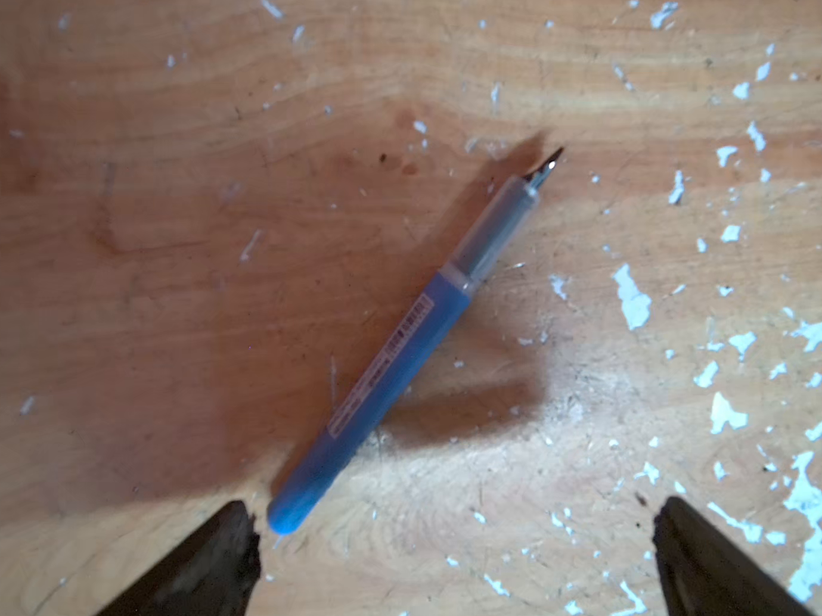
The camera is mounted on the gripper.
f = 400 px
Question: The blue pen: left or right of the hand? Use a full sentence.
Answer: From the hand's current position, the blue pen is to the left.

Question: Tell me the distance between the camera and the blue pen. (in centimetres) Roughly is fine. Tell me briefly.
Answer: The blue pen sits 10cm from the camera.

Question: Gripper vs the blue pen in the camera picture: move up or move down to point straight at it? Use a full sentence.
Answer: In the camera picture, the jaws need to travel toward the blue pen by going up.

